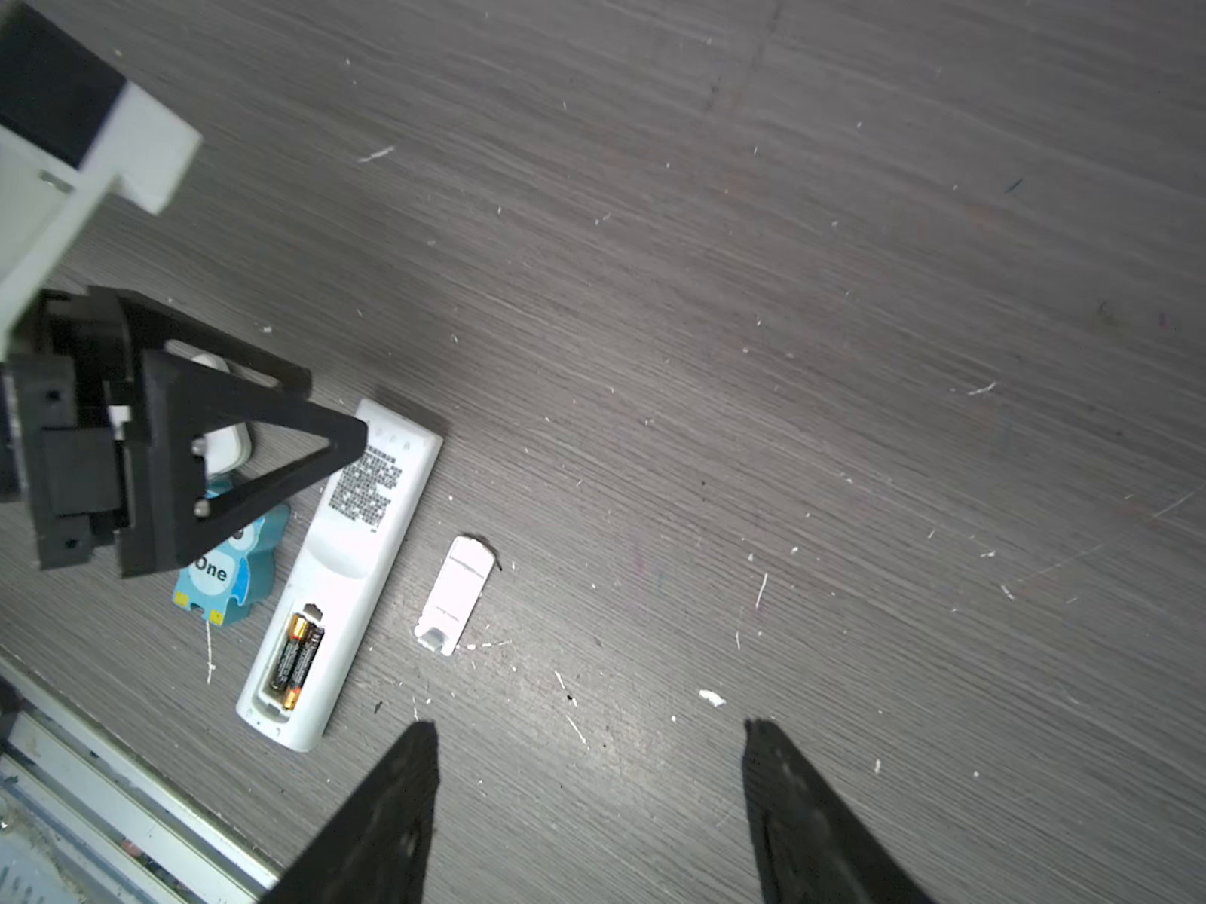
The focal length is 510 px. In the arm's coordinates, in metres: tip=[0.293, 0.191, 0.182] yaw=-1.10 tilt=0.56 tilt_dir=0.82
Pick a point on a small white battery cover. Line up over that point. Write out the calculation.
Small white battery cover: pixel (469, 563)
Where the gripper would land: (658, 579)
Offset right in the image ≈ -0.103 m
Offset up in the image ≈ 0.007 m
Image right, in the arm's axes = (cos(yaw), sin(yaw)) = (cos(-1.10), sin(-1.10)) = (0.454, -0.891)
Image up, in the arm's axes = (-sin(yaw), cos(yaw)) = (0.891, 0.454)
Move = offset right × image right + offset up × image up = -0.103 × (0.454, -0.891) + 0.007 × (0.891, 0.454) = (-0.041, 0.095) m
New position = tip + move = (0.293, 0.191) + (-0.041, 0.095) = (0.252, 0.286) m
Length of the move = √((-0.041)² + 0.095²) = 0.103 m
Lined up to begin with (within 0.02 m)? 0.103 ≥ 0.02, so no
